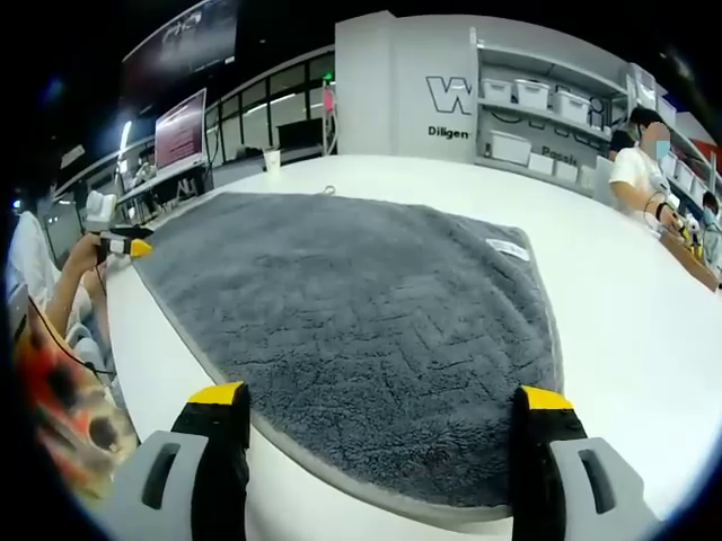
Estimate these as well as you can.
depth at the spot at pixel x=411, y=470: 79 mm
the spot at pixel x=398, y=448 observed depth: 89 mm
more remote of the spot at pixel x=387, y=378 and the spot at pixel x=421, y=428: the spot at pixel x=387, y=378
